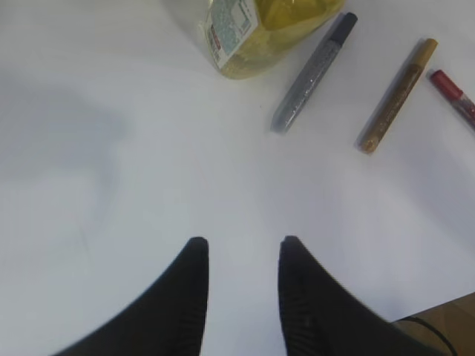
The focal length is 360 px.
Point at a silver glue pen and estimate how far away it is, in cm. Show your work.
Pixel: (323, 55)
Endpoints: (304, 66), (321, 77)
Apparent size = √((321 − 304)² + (77 − 66)²) = 20 px
True size ≈ 1.9 cm
Distance from the camera = focal length × true size / apparent size = 360 × 1.9 / 20 = 34.2 cm
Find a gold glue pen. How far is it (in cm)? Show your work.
Pixel: (395, 101)
Endpoints: (363, 151), (434, 40)
Apparent size = √((434 − 363)² + (151 − 40)²) = 132 px
True size ≈ 13.1 cm
Distance from the camera = focal length × true size / apparent size = 360 × 13.1 / 132 = 35.7 cm
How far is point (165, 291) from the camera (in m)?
0.084
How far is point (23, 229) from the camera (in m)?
0.280
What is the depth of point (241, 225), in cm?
31.9
